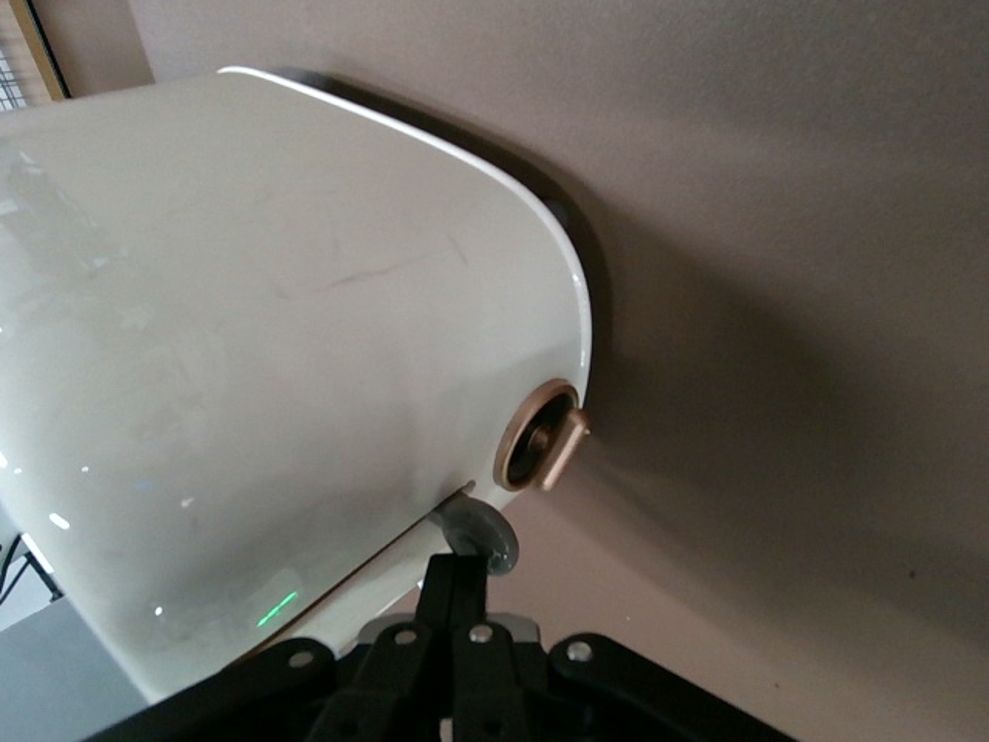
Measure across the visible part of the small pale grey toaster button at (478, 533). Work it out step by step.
Actual size ≈ 2.5 cm
Opposite edges: (445, 501), (512, 567)
Size in pixels = sqrt((512 - 445)^2 + (567 - 501)^2) = 94 px
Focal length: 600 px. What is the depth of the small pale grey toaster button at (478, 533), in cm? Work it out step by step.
Distance from the camera = focal length * actual size / size in pixels = 600 * 2.5 / 94 = 16.0 cm
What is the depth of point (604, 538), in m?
0.26
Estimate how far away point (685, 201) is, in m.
0.17
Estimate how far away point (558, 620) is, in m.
0.32
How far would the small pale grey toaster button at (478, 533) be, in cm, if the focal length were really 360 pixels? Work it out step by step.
Distance from the camera = focal length * actual size / size in pixels = 360 * 2.5 / 94 = 9.6 cm
